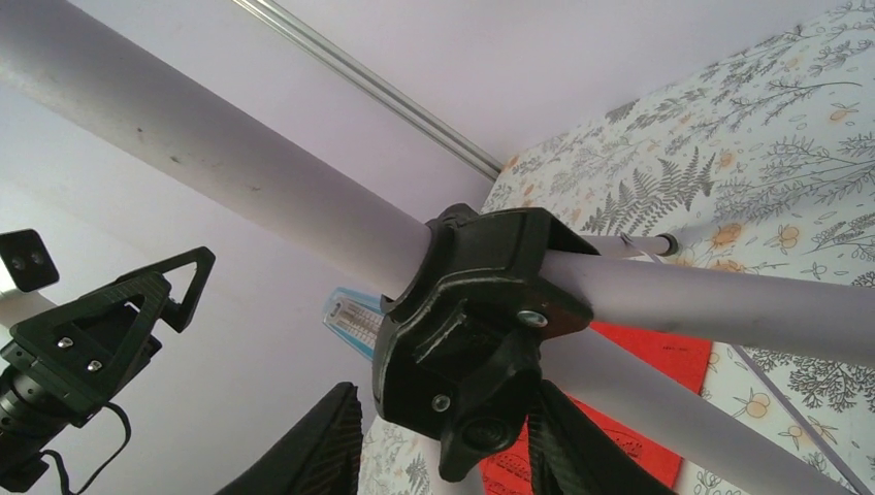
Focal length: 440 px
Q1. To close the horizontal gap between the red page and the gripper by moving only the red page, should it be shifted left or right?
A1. left

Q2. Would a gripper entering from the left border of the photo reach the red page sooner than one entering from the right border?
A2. no

